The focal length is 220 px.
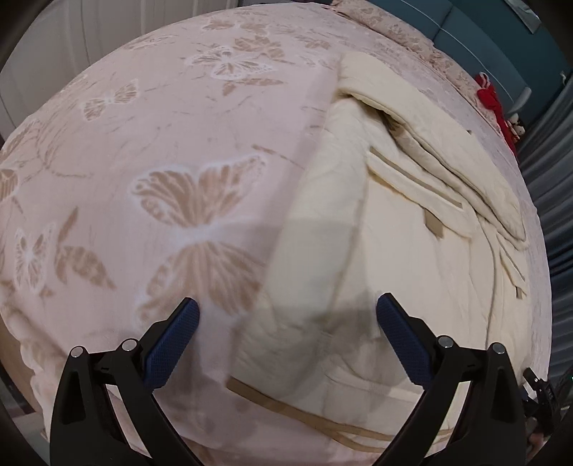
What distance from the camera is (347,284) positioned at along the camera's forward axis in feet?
0.383

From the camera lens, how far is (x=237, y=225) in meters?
0.138

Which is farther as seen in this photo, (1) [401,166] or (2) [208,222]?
(1) [401,166]

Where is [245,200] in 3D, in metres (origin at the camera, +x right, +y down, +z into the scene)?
(-0.028, -0.022, 0.147)

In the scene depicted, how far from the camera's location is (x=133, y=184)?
0.125 metres

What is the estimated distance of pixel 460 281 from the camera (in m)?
0.150

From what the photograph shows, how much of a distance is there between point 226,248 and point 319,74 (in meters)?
0.294

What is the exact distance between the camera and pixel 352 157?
160 millimetres

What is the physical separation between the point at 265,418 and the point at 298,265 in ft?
0.314

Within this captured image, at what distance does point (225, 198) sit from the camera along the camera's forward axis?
0.143 metres

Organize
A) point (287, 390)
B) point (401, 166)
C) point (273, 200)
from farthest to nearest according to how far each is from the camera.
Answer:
point (401, 166)
point (273, 200)
point (287, 390)

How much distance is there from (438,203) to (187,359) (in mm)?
243

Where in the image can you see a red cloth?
[491, 100]

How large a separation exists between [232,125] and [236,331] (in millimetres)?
162

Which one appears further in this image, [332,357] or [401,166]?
[401,166]

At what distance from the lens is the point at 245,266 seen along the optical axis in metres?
0.129

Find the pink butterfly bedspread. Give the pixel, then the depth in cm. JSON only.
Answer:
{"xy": [150, 172], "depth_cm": 13.2}

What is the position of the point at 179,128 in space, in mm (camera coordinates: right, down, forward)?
(-90, -88, 156)

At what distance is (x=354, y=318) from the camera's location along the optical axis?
0.361 ft
